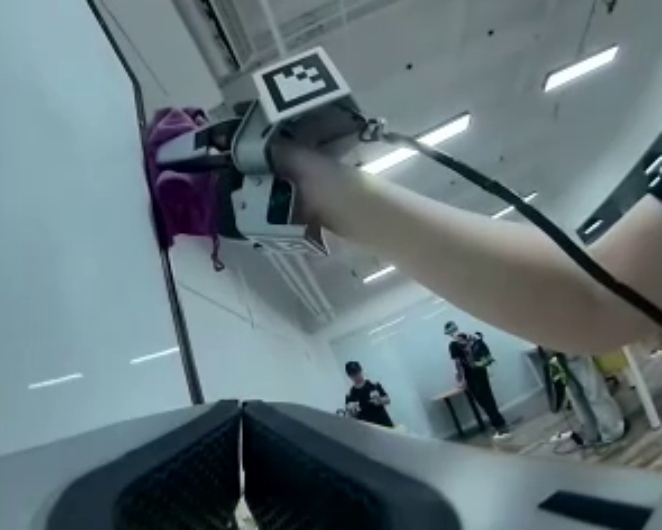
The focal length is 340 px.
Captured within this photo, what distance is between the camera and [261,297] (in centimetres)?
346.1

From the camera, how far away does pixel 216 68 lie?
155.1 cm

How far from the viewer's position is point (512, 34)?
10.332 ft

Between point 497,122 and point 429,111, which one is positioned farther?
point 497,122

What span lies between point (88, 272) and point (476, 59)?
164.39 inches

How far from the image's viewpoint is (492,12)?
2781 millimetres

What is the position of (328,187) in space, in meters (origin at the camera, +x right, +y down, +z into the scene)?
(-0.001, -0.061, 0.269)

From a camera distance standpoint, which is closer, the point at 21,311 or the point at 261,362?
the point at 21,311

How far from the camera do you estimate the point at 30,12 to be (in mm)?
132

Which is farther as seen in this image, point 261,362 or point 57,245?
point 261,362

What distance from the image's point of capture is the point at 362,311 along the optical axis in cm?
534.1

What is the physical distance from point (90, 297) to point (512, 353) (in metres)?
5.959

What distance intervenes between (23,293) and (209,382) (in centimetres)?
173.5

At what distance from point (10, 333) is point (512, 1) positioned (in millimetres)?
4149

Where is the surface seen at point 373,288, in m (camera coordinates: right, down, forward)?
(0.658, 0.363, 5.364)

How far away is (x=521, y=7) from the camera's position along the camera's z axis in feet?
9.352

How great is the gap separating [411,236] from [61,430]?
26.1 cm

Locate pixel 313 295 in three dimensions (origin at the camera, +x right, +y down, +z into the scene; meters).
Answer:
(-0.227, 0.400, 4.513)

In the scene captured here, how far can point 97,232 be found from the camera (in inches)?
6.66

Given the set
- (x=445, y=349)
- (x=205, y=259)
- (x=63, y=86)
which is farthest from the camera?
(x=445, y=349)

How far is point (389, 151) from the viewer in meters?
2.753

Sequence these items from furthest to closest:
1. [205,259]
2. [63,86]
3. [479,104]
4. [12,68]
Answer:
[479,104] → [205,259] → [63,86] → [12,68]

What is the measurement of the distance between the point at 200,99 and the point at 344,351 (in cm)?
438.2
